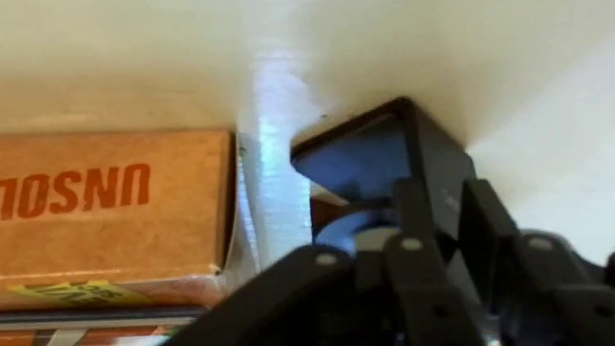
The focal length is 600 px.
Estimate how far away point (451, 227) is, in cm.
17.0
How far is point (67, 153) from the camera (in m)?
0.191
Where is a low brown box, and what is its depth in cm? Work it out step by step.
Location: (134, 220)
Edges: (17, 135), (24, 309)
Apparent size = √((24 - 17)² + (309 - 135)²) = 174 px
True size ≈ 5.5 cm
Distance from the camera = focal length × true size / apparent size = 600 × 5.5 / 174 = 19.0 cm
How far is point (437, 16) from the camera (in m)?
0.164
